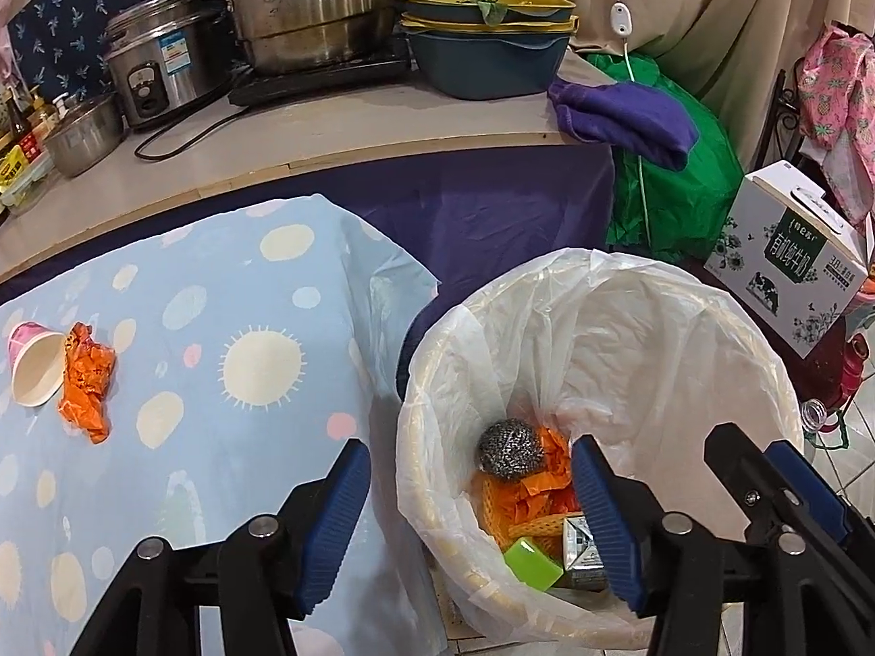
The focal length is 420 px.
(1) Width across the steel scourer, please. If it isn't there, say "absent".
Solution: Something like 6.2 centimeters.
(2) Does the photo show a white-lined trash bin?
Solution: yes
